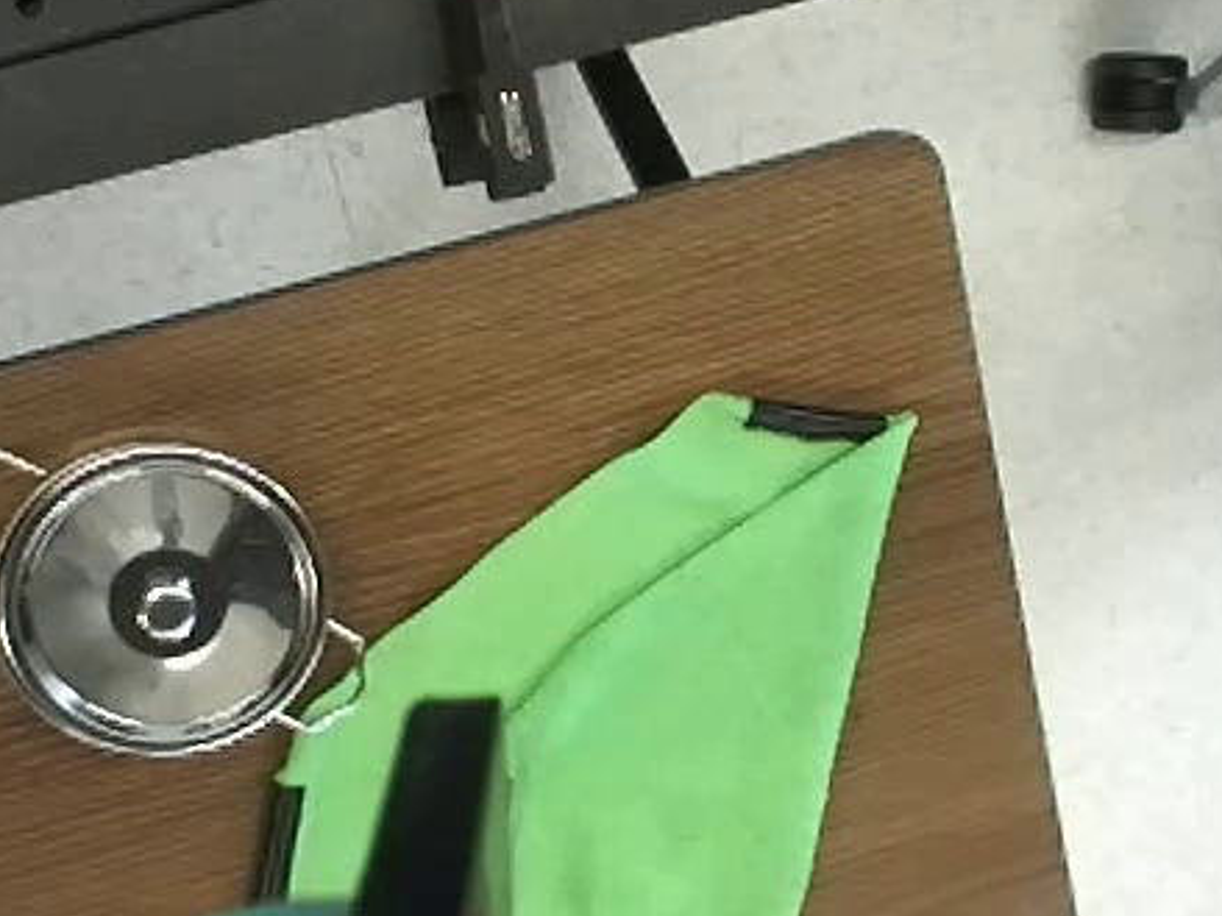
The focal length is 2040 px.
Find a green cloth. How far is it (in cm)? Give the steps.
Pixel: (655, 616)
Edges: (369, 657), (830, 765)
Size in pixels = sqrt((830 - 369)^2 + (765 - 657)^2) = 473 px
True size ≈ 16.2 cm
Depth = focal length * true size / size in pixels = 2040 * 16.2 / 473 = 69.9 cm
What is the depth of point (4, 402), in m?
0.632
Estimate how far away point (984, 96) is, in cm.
136.5
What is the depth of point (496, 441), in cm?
67.2
